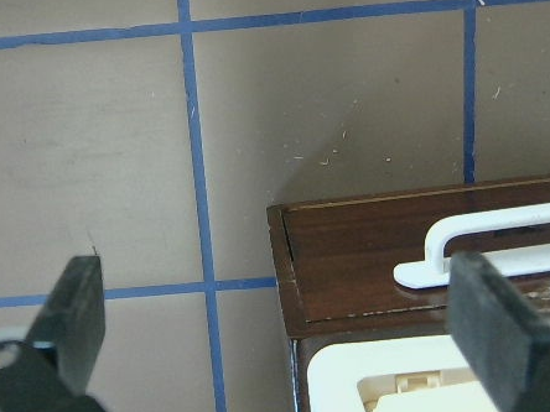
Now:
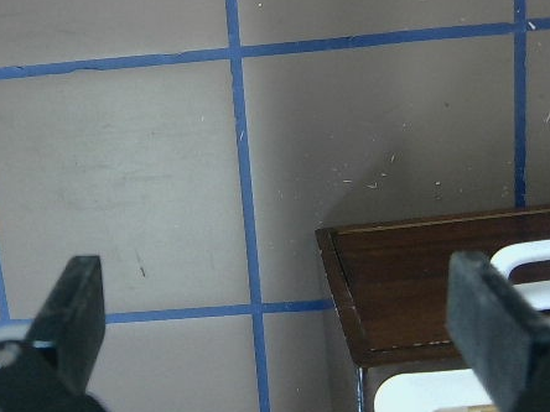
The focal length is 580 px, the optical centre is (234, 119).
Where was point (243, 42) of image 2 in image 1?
[193, 17]
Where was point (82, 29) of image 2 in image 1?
[28, 2]
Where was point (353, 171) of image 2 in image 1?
[305, 147]
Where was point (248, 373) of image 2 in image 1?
[201, 349]
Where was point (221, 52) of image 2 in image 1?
[171, 27]
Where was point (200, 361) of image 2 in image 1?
[153, 339]
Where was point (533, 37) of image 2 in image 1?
[482, 13]
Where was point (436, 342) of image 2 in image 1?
[370, 312]
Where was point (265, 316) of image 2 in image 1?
[218, 293]
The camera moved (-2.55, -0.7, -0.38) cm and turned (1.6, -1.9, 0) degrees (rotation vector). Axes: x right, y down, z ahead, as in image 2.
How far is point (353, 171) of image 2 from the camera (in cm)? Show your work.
Same point in image 1: (305, 147)
Lens distortion: small
Corrected for the turn = (305, 147) rotated by (-1.6, 1.9, 0) degrees = (325, 163)
Shift in x = 325 - 353 = -28 px
Pixels from centre = 325 - 234 = 91 px
Depth = (focal length * move right - pixels from centre * move ahead) / shift = (580 * (-2.55) - 91 * (-0.38)) / (-28) = (-1479 - (-34.58)) / (-28) = -1444.42 / (-28) = 51.6 cm
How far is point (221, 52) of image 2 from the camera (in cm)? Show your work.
Same point in image 1: (171, 27)
Lens distortion: small
Corrected for the turn = (171, 27) rotated by (-1.6, 1.9, 0) degrees = (191, 44)
Shift in x = 191 - 221 = -30 px
Pixels from centre = 191 - 234 = -43 px
Depth = (focal length * move right - pixels from centre * move ahead) / shift = (580 * (-2.55) - (-43) * (-0.38)) / (-30) = (-1479 - 16.34) / (-30) = -1495.34 / (-30) = 49.8 cm
